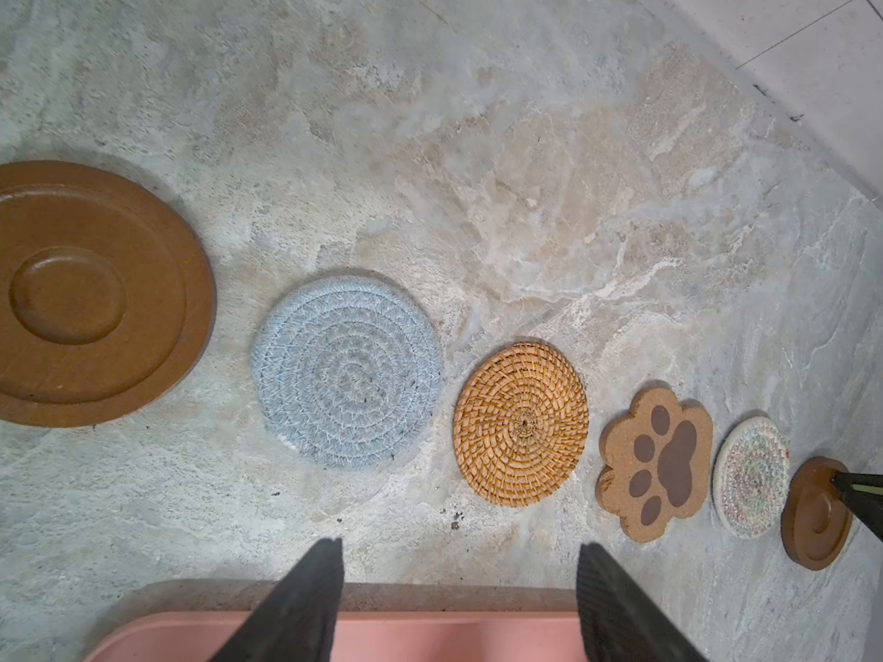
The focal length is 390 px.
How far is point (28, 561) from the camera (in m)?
0.179
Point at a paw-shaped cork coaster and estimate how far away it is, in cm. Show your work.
Pixel: (654, 477)
Opposite edges: (647, 541), (661, 387)
Size in the image = sqrt((661 - 647)^2 + (541 - 387)^2) = 155 px
Physical size: about 11.7 cm
Distance = focal length * physical size / size in the image = 390 * 11.7 / 155 = 29.4 cm
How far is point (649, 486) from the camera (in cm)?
31.6
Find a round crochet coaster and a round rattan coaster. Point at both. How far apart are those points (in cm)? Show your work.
Round crochet coaster: pixel (345, 347), depth: about 22.3 cm
Round rattan coaster: pixel (521, 423), depth: about 27.0 cm
Offset across the image: about 11.8 cm
Depth offset = 27.0 - 22.3 = 4.7 cm
Total distance = sqrt(offset across the image^2 + depth offset^2) = sqrt(11.8^2 + 4.7^2) = 12.7 cm
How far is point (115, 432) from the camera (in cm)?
18.9
